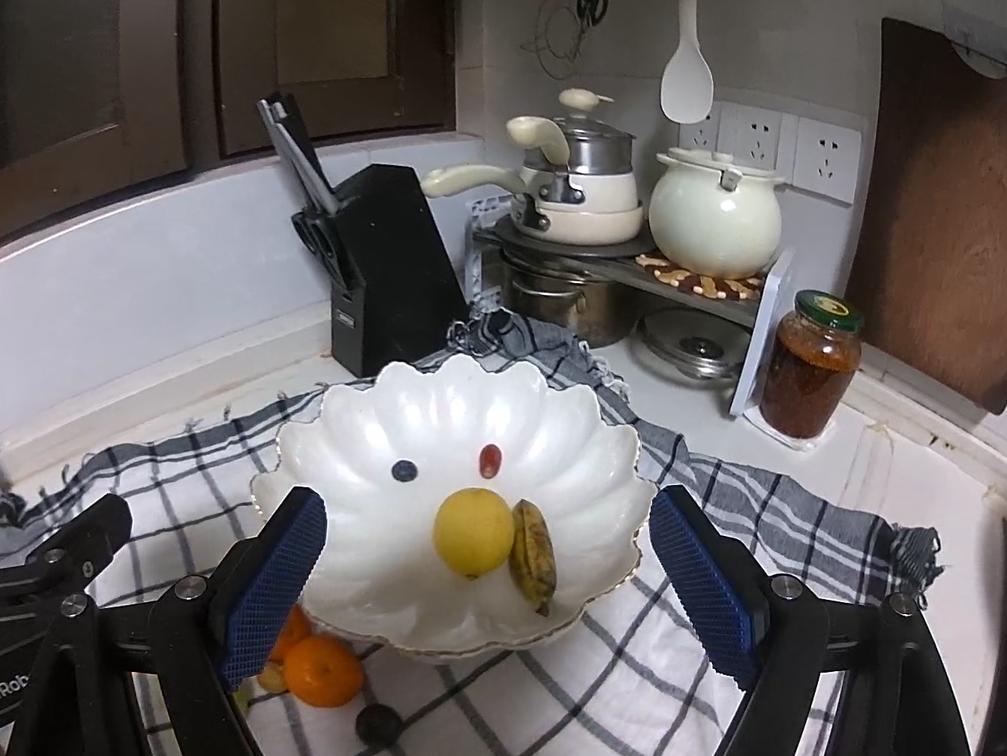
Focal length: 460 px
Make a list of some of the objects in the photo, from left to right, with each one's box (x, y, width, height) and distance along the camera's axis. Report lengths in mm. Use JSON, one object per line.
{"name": "white scalloped bowl", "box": [251, 355, 405, 306], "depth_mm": 398}
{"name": "orange fruit", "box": [268, 605, 44, 59], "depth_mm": 240}
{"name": "orange fruit", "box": [283, 635, 81, 72], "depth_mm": 210}
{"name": "black knife block", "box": [325, 164, 143, 214], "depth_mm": 504}
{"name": "dark round fruit", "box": [355, 703, 49, 45], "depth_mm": 197}
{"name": "yellow round fruit", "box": [433, 487, 81, 92], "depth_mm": 286}
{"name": "red date", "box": [479, 444, 23, 36], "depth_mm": 390}
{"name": "brown spotted banana", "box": [509, 500, 48, 117], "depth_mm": 277}
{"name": "glass jar", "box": [760, 290, 104, 149], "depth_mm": 375}

